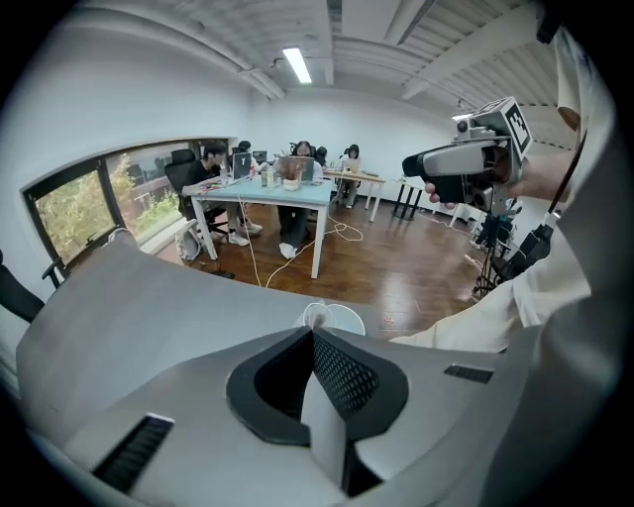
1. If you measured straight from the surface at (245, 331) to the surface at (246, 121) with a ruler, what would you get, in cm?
415.3 centimeters
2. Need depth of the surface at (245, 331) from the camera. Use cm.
24.7 centimeters
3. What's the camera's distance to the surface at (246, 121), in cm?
258.3 centimeters
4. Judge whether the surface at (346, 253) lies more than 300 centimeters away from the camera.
nope
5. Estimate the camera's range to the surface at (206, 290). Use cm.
30.6 centimeters
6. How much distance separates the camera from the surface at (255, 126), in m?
2.927 meters
